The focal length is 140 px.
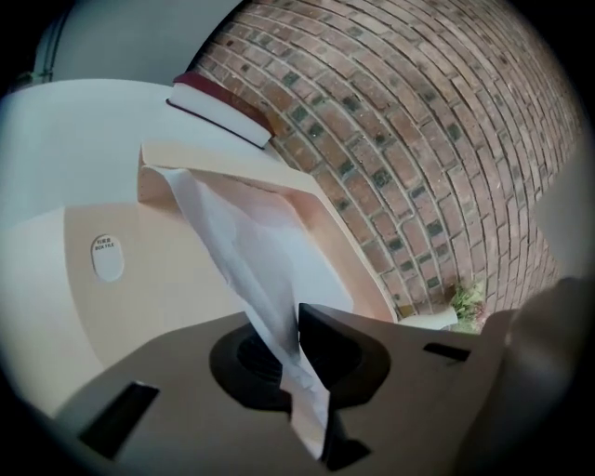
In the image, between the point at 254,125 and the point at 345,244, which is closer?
the point at 345,244

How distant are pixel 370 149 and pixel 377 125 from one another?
0.063m

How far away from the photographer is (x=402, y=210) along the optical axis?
0.321 metres

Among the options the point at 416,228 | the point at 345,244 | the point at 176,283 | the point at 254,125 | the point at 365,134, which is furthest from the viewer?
the point at 416,228

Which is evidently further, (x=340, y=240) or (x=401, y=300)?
(x=401, y=300)

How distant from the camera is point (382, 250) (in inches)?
15.06

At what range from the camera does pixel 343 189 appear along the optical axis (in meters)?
0.359

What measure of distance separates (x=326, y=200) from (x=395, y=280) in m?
0.384

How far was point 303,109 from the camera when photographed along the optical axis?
0.996 feet

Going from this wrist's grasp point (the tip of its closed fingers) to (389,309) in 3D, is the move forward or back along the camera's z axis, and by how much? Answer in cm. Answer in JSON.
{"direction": "forward", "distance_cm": 7.8}

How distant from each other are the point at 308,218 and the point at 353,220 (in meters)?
0.211

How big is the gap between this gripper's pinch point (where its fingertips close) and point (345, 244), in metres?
0.132

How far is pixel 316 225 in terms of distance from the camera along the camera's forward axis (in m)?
0.227

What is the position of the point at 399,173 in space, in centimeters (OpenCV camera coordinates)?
(25.8, -16.1, 29.0)

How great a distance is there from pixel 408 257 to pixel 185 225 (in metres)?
0.513

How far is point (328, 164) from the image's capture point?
346 millimetres

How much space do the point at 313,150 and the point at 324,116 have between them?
3.74 inches

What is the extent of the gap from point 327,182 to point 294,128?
7.11 inches

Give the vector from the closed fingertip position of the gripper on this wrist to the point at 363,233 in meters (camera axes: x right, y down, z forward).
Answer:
(0.186, -0.064, 0.277)

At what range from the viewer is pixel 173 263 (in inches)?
3.23

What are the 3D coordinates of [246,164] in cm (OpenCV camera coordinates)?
(-4.3, -6.4, 11.1)

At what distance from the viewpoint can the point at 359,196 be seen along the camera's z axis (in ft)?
1.153

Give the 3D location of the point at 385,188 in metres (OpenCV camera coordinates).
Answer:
(0.229, -0.127, 0.318)

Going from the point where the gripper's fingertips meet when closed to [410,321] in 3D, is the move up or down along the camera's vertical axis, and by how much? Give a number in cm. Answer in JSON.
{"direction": "down", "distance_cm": 23.6}

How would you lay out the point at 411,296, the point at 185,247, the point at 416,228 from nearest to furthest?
the point at 185,247
the point at 416,228
the point at 411,296

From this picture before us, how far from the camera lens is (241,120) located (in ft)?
0.735

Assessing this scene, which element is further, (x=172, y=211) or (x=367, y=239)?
(x=367, y=239)
